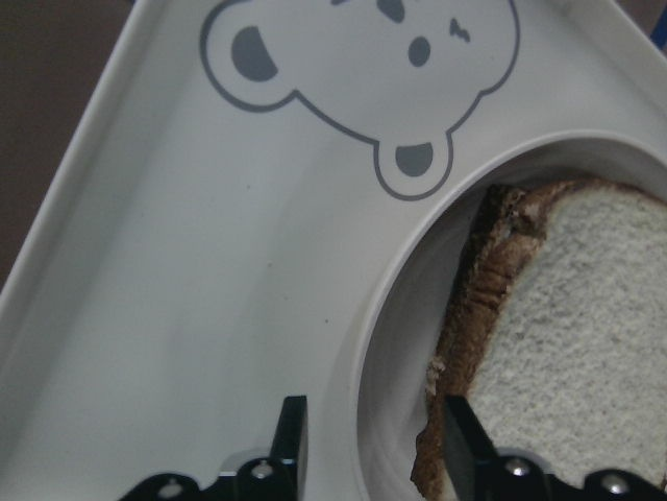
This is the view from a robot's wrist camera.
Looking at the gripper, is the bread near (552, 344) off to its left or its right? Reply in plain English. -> Relative to the end effector, the bread near (552, 344) falls on the right.
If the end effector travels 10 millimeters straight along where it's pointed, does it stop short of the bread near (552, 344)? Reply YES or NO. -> YES.
